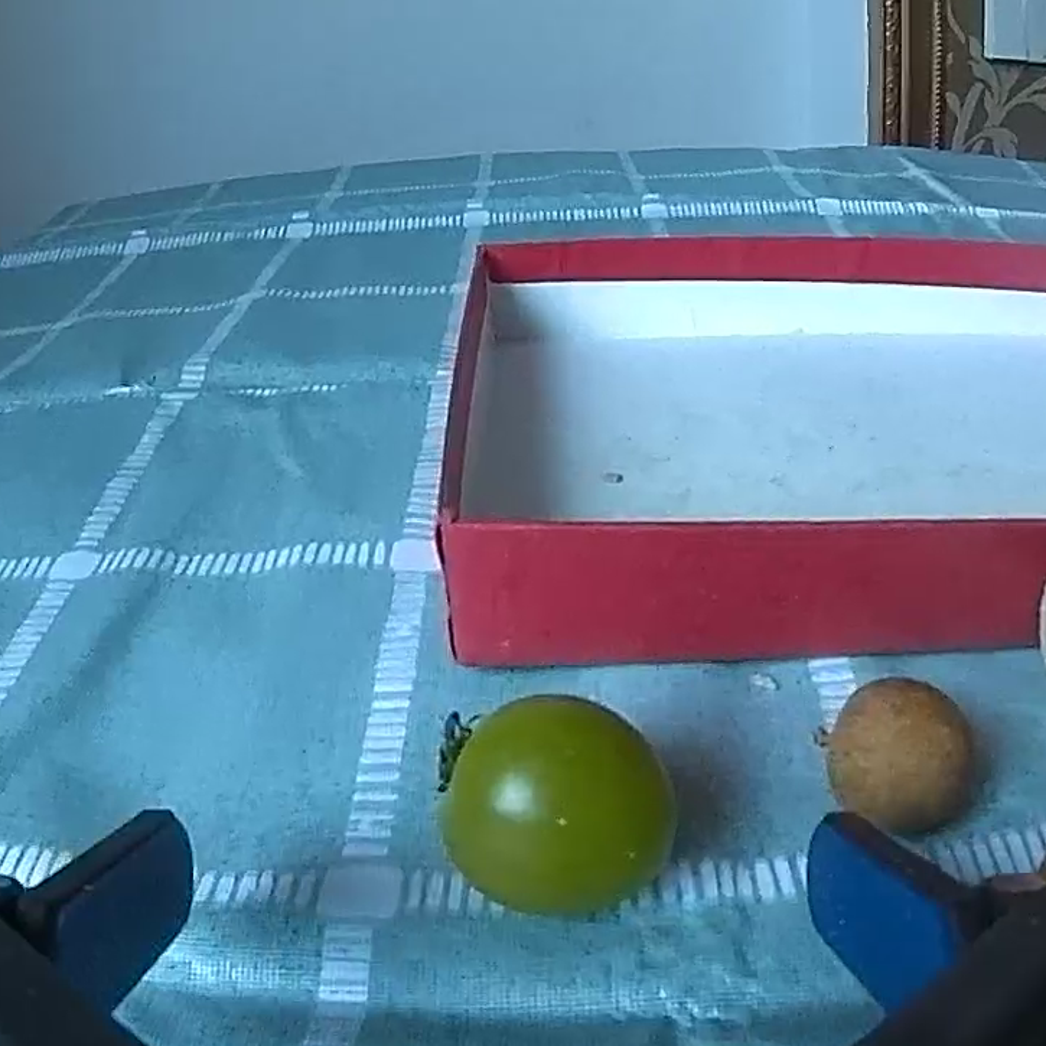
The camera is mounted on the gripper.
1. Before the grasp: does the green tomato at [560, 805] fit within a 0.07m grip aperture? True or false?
true
